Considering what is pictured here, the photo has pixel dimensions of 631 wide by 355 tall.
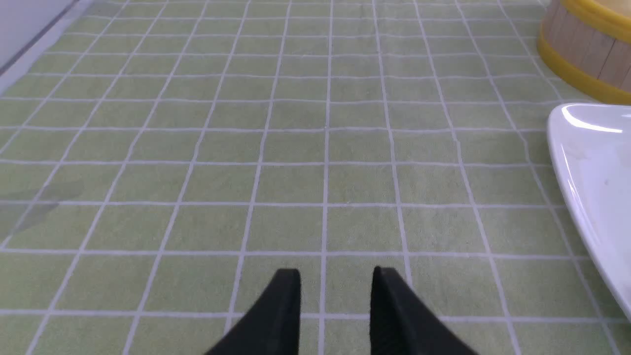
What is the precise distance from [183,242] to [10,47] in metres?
0.319

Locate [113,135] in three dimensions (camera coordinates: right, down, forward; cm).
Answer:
(-16.3, -3.8, 35.6)

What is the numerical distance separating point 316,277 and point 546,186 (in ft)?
0.572

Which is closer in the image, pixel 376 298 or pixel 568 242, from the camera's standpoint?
pixel 376 298

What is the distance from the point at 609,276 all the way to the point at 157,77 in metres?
0.385

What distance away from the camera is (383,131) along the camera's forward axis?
1.167 ft

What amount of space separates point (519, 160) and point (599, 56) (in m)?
0.124

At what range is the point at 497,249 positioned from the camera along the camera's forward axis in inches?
10.61

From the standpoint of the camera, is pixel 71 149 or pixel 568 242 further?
pixel 71 149

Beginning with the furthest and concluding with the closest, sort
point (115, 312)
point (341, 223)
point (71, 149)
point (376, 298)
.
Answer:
point (71, 149) > point (341, 223) > point (115, 312) > point (376, 298)

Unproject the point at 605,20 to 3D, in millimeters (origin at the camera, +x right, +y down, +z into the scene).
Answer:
(221, -125, 343)

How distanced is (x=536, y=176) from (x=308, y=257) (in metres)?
0.174

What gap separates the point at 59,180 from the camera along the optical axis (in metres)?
0.319

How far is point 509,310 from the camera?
240 millimetres

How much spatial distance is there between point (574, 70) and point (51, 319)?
431 millimetres

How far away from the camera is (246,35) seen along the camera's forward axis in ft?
1.583

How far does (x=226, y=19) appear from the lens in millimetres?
513

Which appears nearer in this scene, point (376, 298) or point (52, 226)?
point (376, 298)

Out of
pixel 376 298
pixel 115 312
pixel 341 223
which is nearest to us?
pixel 376 298

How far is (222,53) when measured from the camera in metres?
0.453

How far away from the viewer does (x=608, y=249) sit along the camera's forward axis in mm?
253

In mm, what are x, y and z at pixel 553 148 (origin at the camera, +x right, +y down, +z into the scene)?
(158, -23, 300)

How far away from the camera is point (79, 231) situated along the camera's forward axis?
0.283 meters
